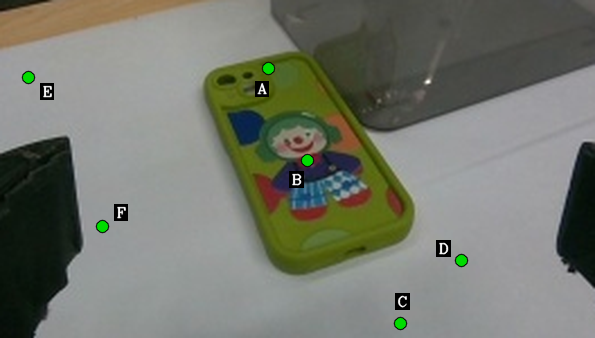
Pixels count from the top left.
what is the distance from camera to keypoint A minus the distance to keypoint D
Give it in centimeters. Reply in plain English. Compared with keypoint D, keypoint A is farther from the lens by 7.9 cm.
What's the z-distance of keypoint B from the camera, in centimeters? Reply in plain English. Measured from the camera, keypoint B is 26.4 cm away.
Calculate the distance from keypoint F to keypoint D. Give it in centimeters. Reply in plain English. A string stretched from keypoint F to keypoint D would measure 17.8 cm.
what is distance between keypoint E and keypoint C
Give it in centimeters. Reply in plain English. Going straight from keypoint E to keypoint C covers 28.7 cm.
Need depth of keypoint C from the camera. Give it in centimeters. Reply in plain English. In camera coordinates, keypoint C has a depth of 21.8 cm.
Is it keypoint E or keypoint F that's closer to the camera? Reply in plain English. For keypoint E versus keypoint F, closer to the camera is keypoint F.
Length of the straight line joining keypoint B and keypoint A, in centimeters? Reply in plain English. As the crow flies, keypoint B to keypoint A is 8.5 cm.
